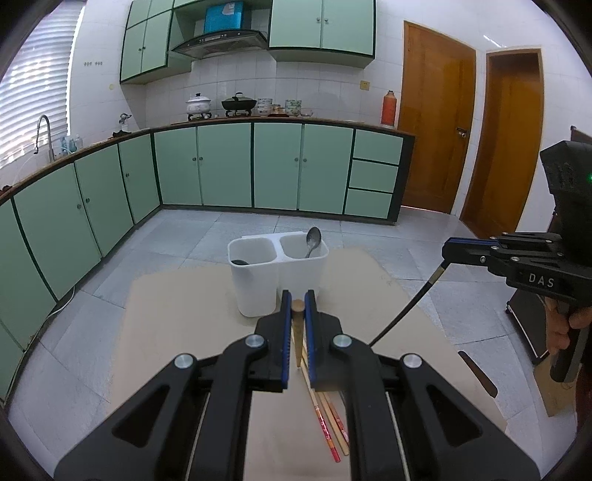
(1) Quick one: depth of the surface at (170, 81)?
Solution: 169.5 cm.
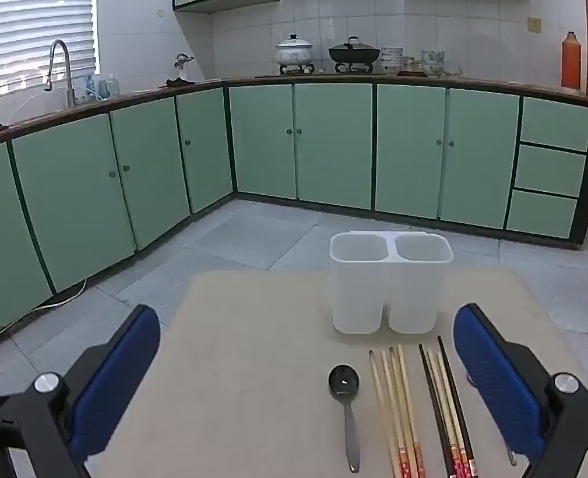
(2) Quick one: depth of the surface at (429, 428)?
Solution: 32.5 cm.
